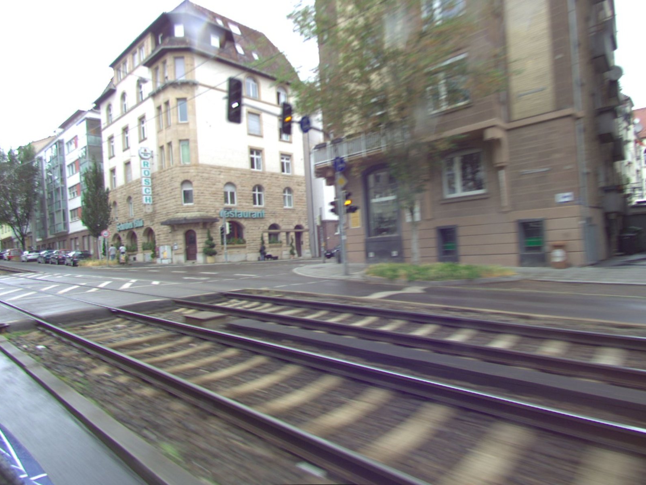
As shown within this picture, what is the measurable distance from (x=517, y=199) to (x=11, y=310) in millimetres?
15282

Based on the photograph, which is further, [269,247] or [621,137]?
[269,247]

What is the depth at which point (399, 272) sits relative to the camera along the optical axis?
12.8 metres

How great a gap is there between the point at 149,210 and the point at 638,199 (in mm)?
36572

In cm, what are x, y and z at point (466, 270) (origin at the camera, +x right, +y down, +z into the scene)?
(429, 83, 1199)

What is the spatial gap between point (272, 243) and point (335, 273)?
24.7 meters

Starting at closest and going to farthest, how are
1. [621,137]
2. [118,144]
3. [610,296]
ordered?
[610,296]
[621,137]
[118,144]

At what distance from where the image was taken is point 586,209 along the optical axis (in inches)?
548

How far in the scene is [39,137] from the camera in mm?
66892

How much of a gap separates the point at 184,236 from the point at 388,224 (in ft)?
63.9

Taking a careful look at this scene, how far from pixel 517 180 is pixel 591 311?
9.83 m

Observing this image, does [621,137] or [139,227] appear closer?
[621,137]

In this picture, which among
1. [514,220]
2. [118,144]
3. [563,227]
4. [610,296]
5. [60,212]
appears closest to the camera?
[610,296]

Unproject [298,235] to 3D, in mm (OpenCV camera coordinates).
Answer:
(-2546, -655, 41272)

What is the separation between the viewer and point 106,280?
13.1 metres

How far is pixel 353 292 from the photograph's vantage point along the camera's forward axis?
9.11 m

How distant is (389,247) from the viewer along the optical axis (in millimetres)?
18676

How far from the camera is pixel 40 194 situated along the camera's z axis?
6088 cm

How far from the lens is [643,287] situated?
28.3 ft

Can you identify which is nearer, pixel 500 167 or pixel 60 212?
pixel 500 167

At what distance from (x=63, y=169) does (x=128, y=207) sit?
67.5 ft

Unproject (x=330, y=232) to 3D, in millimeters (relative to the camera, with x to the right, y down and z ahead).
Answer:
(841, -1039, 43947)

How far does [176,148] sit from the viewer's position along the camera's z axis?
107ft
